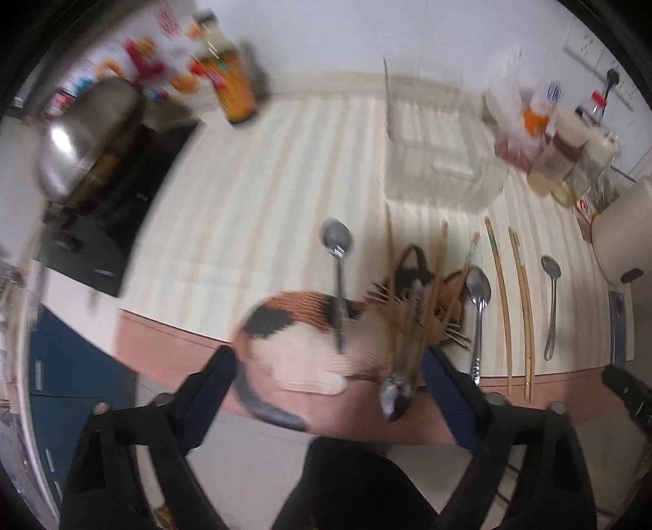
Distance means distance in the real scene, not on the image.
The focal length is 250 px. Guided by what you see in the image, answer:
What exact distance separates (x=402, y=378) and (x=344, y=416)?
76 mm

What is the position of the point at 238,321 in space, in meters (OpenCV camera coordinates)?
(-0.106, 0.053, 0.284)

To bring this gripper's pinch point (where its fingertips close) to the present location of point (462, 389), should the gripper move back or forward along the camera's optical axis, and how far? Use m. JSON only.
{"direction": "back", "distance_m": 0.059}

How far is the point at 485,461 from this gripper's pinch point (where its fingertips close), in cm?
9.8

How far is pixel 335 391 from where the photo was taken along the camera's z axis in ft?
0.821

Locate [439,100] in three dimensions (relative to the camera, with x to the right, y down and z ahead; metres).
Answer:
(0.222, -0.348, 0.366)

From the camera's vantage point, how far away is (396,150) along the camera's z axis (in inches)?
8.95

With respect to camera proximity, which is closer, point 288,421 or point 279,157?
point 288,421

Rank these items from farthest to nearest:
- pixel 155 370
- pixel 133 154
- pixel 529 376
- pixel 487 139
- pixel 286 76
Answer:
pixel 286 76 → pixel 487 139 → pixel 133 154 → pixel 155 370 → pixel 529 376

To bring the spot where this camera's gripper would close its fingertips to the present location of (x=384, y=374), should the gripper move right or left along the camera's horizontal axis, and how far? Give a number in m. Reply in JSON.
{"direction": "right", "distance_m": 0.062}

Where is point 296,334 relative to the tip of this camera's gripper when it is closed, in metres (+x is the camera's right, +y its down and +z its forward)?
(-0.034, 0.030, 0.143)

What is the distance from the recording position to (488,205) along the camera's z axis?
1.001 ft

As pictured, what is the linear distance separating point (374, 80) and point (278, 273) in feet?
1.335

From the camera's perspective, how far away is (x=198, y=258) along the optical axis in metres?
0.315

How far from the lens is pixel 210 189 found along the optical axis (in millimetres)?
354

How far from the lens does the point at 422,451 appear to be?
837 mm

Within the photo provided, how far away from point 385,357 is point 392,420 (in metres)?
0.073

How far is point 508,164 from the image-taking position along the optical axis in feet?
1.077

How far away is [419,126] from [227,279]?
0.400 meters

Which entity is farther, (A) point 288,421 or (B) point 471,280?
(B) point 471,280

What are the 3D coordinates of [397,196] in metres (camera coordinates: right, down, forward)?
(0.093, -0.106, 0.311)

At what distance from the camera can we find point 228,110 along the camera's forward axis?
1.173 feet

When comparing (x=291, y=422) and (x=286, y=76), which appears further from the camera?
(x=286, y=76)

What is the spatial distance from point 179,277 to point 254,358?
16.2 cm

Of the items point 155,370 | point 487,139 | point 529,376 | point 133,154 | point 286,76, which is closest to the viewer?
point 529,376

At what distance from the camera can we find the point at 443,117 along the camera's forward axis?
0.370 metres

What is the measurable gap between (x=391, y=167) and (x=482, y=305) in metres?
0.197
